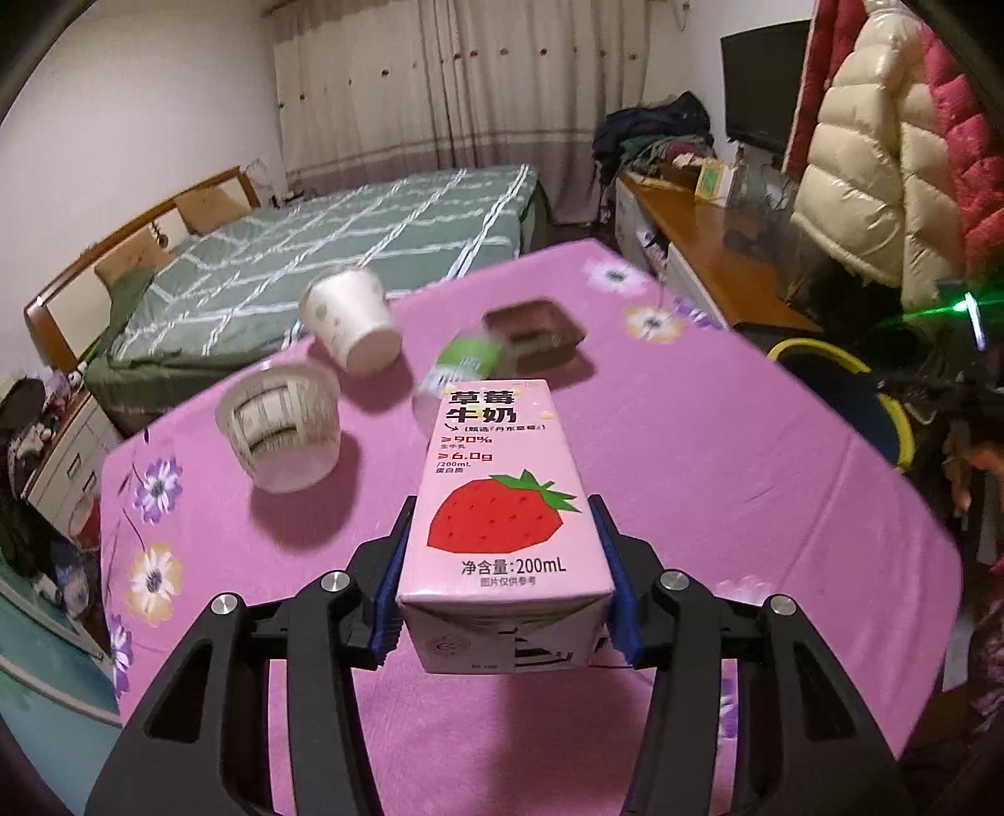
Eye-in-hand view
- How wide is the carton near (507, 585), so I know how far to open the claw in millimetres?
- 46 millimeters.
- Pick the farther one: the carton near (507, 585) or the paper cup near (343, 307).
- The paper cup.
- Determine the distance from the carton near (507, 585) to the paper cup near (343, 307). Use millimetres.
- 274 millimeters.
